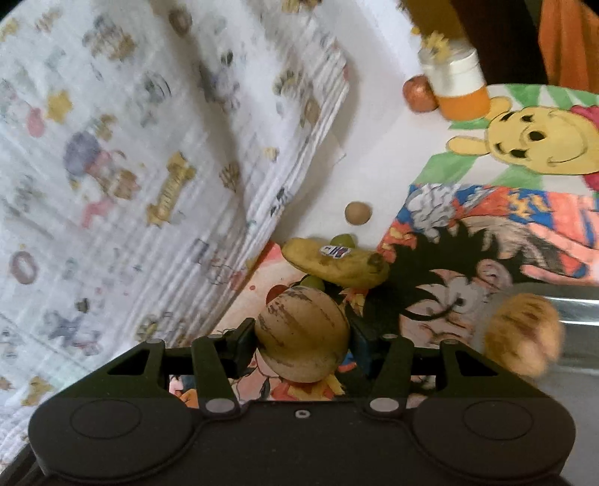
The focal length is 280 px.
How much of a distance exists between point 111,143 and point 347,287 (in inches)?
10.10

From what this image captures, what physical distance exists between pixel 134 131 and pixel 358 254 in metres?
0.23

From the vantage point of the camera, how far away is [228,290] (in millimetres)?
309

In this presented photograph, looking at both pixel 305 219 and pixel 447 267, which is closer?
pixel 447 267

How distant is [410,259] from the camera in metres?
0.24

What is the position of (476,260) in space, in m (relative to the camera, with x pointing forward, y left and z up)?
(0.197, -0.141, -0.002)

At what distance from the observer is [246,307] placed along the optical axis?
1.045ft

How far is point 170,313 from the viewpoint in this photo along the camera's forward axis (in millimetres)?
267

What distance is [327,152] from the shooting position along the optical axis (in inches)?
14.05

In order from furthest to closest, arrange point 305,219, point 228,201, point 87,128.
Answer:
point 305,219, point 228,201, point 87,128

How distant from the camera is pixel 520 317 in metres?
0.11

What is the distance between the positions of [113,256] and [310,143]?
24.4 centimetres

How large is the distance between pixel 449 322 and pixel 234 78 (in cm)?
30.7

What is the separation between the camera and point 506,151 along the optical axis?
0.772 ft

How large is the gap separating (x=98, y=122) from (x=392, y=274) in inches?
11.70

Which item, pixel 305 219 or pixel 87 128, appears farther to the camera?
pixel 305 219

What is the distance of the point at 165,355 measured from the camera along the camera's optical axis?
0.08 meters

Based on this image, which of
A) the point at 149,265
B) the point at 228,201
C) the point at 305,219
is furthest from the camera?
the point at 305,219

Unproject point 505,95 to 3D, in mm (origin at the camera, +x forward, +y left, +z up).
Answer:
(273, -295, 235)

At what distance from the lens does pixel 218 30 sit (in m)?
0.22

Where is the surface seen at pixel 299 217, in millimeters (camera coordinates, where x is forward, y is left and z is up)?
(360, 4, 52)

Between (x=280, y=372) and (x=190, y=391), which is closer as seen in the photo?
(x=280, y=372)

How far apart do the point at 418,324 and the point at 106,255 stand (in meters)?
0.28
